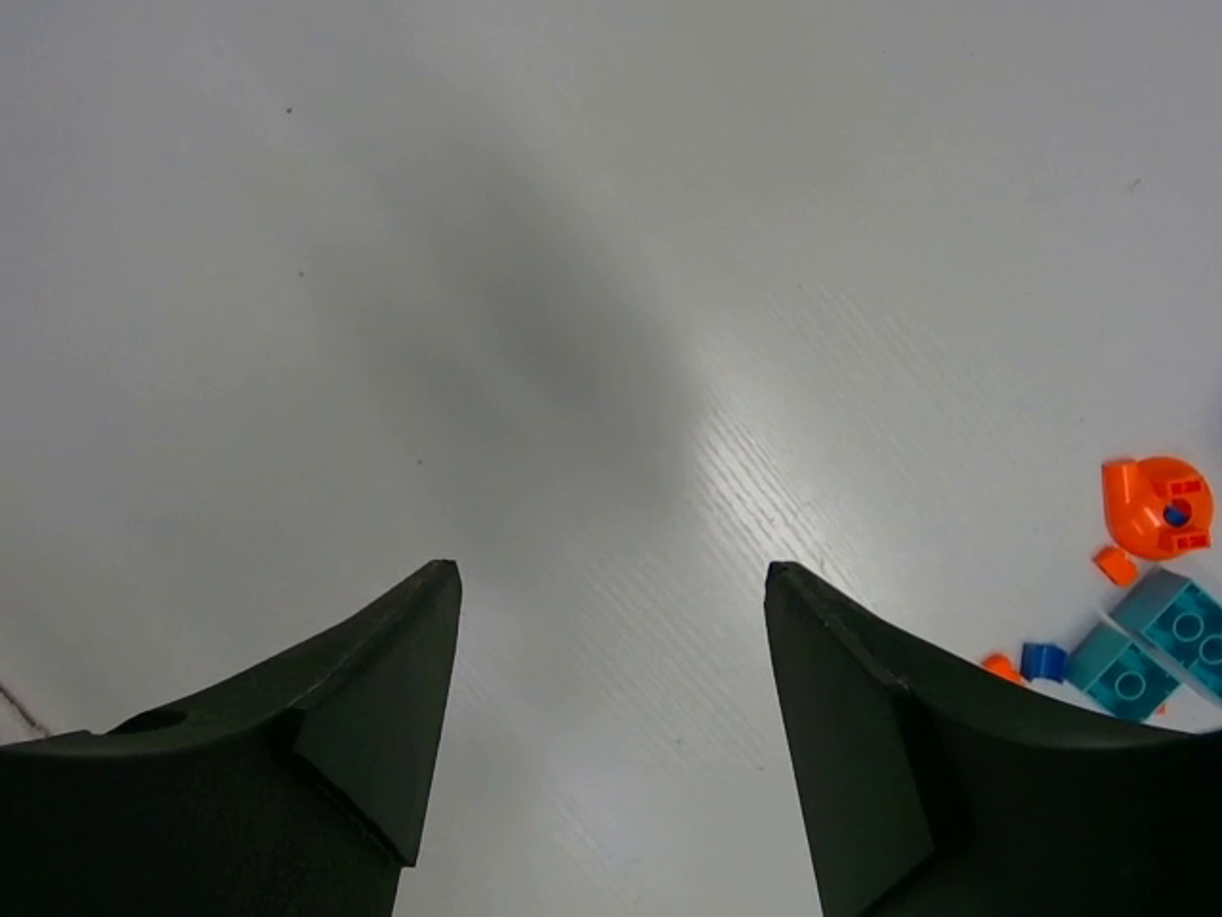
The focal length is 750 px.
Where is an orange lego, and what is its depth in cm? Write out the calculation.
Location: (1156, 497)
Endpoints: (1154, 457), (1164, 558)
Size in the image = sqrt((1164 - 1154)^2 + (558 - 457)^2) = 101 px
Actual size ≈ 4.5 cm
Depth = focal length * actual size / size in the image = 750 * 4.5 / 101 = 33.4 cm
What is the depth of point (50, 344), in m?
0.338
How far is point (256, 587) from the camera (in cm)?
35.0
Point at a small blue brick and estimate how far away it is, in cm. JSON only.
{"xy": [1114, 669], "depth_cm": 32.8}
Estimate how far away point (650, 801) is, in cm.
35.8
